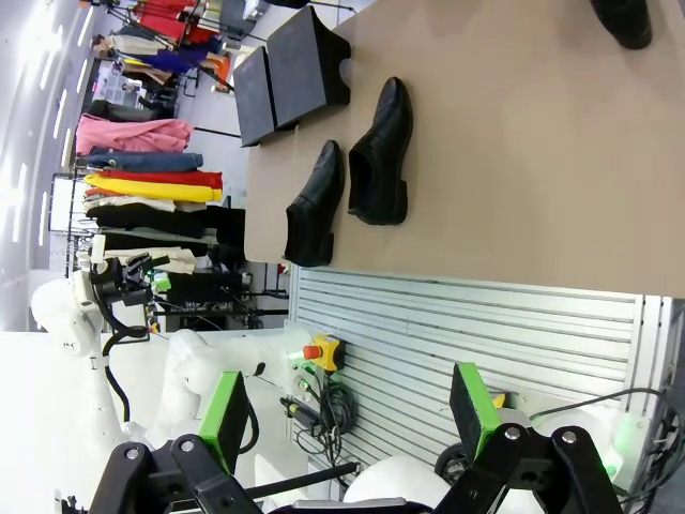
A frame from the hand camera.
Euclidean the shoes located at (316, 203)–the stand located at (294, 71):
33.1 cm.
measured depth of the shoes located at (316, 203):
78.6 cm.
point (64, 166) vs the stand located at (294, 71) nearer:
The stand located at (294, 71).
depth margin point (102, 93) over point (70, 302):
365.4 cm.
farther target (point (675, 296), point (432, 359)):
Point (432, 359).
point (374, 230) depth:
73.1 cm.
